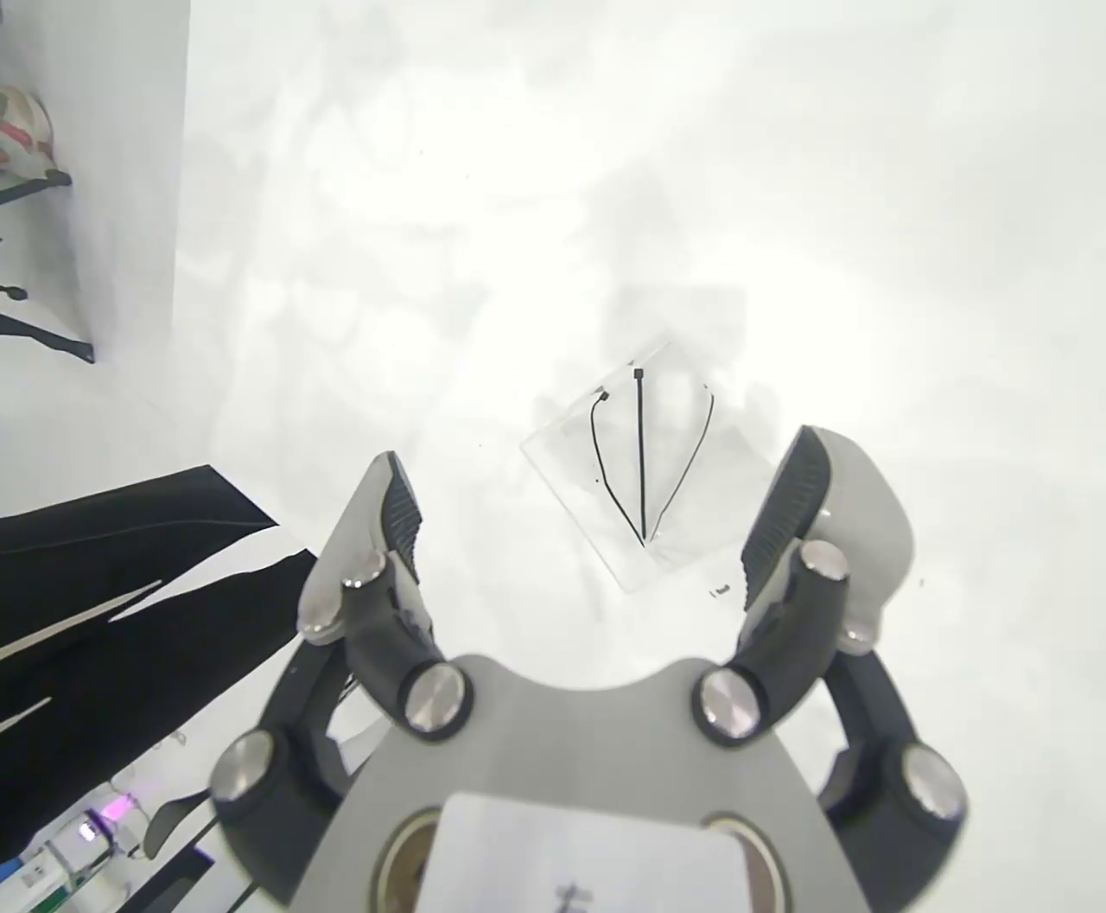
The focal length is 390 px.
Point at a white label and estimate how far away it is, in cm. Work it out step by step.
Location: (520, 857)
Edges: (431, 853), (743, 853)
Size in the image = 743 - 431 = 312 px
True size ≈ 3.7 cm
Depth = focal length * true size / size in the image = 390 * 3.7 / 312 = 4.6 cm
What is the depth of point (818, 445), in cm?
9.0
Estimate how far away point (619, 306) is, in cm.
19.9
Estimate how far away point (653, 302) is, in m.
0.193
